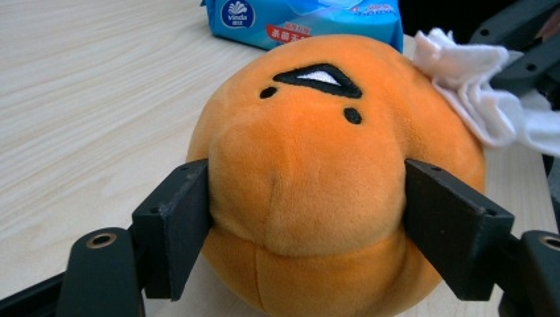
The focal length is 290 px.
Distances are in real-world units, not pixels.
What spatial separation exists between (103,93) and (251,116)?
19.0 centimetres

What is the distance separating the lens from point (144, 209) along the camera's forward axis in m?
0.064

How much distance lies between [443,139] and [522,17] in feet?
0.220

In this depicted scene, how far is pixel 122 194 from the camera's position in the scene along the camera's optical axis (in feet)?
0.521

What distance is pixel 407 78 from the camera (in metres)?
0.096

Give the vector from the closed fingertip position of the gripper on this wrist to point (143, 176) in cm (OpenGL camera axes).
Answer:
(-9.1, -0.3, -5.6)

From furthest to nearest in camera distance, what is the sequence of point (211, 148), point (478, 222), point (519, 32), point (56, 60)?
1. point (56, 60)
2. point (519, 32)
3. point (211, 148)
4. point (478, 222)

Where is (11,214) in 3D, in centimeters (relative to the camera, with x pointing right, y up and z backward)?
(-13.3, -2.8, -14.1)

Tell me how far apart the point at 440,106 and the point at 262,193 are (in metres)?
0.067

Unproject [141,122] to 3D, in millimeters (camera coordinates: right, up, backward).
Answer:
(-98, 26, -202)

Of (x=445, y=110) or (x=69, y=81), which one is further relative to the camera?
(x=69, y=81)

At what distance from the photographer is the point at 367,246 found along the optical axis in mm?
74

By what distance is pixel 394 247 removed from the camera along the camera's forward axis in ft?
0.259

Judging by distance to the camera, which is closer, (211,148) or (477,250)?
(477,250)

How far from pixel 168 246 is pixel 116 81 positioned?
0.213m

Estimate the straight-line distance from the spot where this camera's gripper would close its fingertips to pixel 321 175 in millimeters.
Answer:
42

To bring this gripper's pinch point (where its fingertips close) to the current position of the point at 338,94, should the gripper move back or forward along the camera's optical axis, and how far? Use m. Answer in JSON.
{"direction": "back", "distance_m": 0.031}

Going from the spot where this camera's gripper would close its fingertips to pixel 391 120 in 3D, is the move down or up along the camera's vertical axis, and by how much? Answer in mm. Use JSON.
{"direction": "up", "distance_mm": 19}

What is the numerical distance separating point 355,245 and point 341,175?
18 mm

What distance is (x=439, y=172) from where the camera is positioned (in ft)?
0.262

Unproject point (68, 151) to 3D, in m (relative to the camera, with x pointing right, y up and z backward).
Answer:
(-0.129, 0.005, -0.174)

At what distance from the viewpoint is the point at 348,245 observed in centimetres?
7.2

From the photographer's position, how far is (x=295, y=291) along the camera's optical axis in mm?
77

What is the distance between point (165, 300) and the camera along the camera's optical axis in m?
0.126

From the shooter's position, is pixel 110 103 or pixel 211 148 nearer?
pixel 211 148

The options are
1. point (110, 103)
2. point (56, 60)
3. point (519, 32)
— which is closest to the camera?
point (519, 32)
